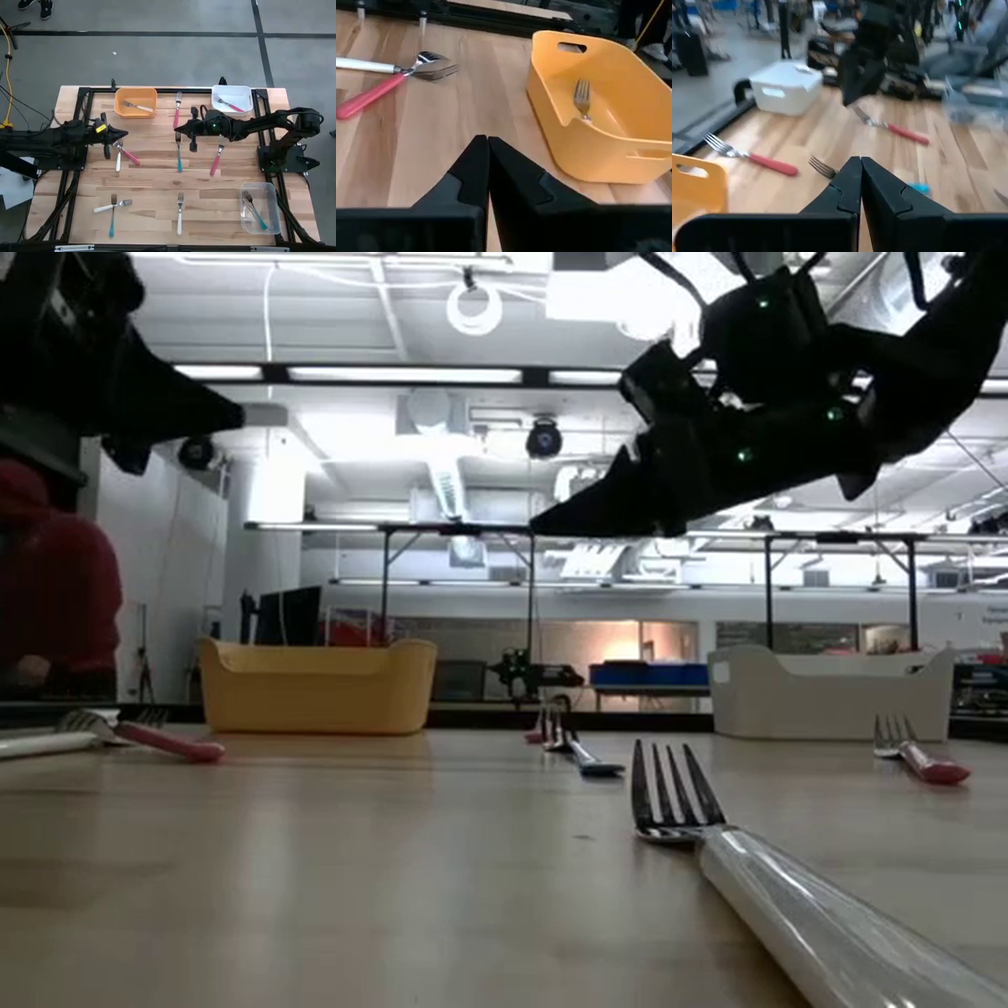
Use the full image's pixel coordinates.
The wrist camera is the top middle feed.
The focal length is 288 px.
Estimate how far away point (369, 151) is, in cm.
28.0
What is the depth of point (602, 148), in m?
0.25
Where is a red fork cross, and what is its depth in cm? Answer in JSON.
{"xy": [392, 79], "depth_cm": 35.8}
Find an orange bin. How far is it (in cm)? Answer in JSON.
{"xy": [617, 110], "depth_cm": 38.8}
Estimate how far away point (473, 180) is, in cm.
6.9
